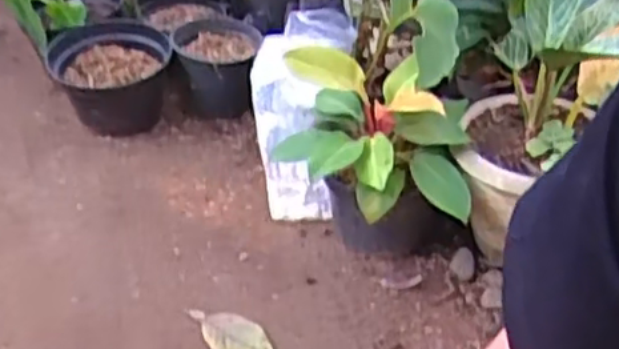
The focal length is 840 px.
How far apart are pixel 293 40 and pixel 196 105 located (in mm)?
209

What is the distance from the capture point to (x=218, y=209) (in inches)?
45.73

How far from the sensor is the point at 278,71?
3.865 feet

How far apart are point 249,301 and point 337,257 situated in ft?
0.420

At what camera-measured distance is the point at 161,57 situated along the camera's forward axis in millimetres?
1311

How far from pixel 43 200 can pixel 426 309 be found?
54.5 cm

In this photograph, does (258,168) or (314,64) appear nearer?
(314,64)

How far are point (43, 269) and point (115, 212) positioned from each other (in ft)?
0.415

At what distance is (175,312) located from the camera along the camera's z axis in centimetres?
103.0

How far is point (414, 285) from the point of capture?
1.034m

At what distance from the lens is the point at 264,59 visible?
1.171 m

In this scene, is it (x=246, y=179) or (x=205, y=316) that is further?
(x=246, y=179)

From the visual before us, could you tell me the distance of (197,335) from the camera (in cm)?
100.3

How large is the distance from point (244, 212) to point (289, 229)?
0.068 metres

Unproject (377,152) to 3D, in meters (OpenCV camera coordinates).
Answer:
(0.078, -0.025, 0.970)

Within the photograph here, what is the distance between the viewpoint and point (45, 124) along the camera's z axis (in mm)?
1335

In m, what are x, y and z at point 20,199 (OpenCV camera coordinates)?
(-0.393, 0.033, 1.186)

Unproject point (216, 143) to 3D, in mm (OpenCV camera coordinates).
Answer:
(-139, -47, 1279)

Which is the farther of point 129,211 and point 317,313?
point 129,211

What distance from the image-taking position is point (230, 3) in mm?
1512

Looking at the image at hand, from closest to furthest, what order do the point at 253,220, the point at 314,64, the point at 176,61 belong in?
1. the point at 314,64
2. the point at 253,220
3. the point at 176,61

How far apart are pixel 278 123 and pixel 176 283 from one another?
25.4 cm

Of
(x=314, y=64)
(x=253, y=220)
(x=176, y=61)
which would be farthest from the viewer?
(x=176, y=61)
